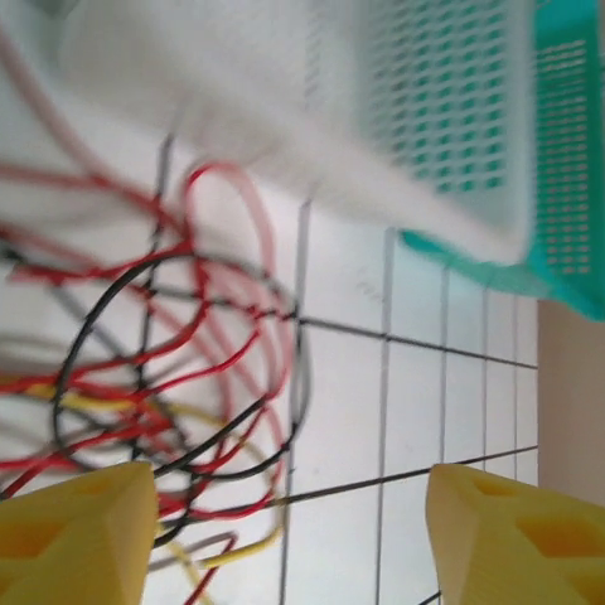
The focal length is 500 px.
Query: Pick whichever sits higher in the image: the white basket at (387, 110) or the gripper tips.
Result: The white basket at (387, 110) is higher in the image.
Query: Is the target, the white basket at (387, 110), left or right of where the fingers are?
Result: Looks like right.
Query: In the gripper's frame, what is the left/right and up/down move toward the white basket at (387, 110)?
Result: Shift 6.6 cm right and 4.2 cm up.
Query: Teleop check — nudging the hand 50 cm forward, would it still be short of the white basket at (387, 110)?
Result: Nope.
